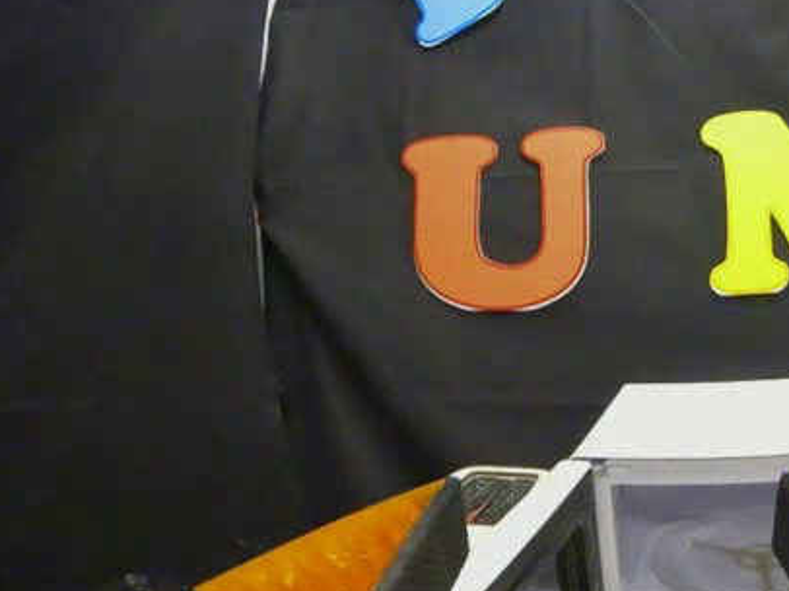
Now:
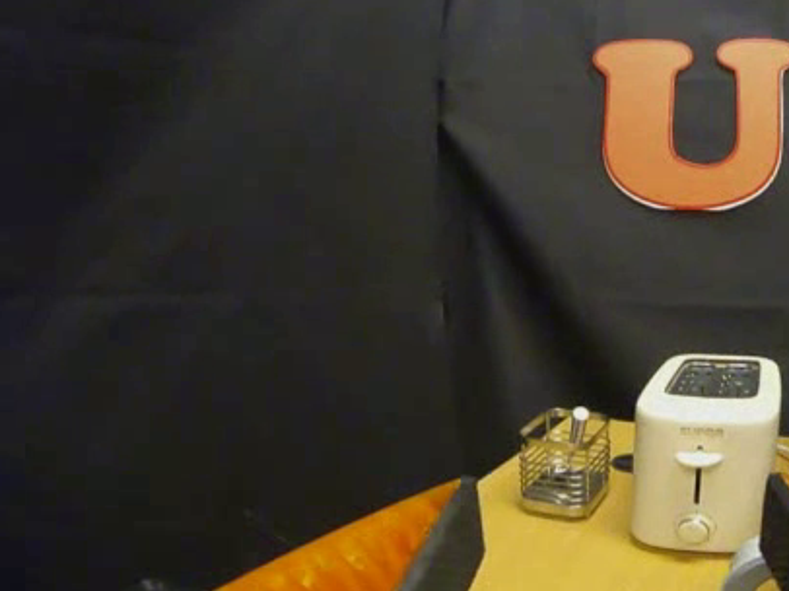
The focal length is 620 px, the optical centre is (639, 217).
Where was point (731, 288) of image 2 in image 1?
[546, 387]
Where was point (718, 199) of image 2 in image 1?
[525, 299]
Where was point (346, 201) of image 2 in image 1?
[176, 312]
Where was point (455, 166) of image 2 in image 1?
[281, 267]
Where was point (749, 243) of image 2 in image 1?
[561, 342]
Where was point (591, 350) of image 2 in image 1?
[420, 448]
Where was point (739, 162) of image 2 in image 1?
[545, 260]
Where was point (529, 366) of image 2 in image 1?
[368, 460]
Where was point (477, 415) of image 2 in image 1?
[331, 504]
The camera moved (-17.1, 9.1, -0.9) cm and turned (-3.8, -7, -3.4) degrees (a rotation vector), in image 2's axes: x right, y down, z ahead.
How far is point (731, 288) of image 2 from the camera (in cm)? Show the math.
Match in image 1: (546, 387)
Lens distortion: too large to triangulate
Depth by eye ≈ 86.7 cm
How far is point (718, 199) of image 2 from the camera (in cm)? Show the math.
Match in image 1: (525, 299)
Lens distortion: too large to triangulate
Depth by eye ≈ 87.5 cm
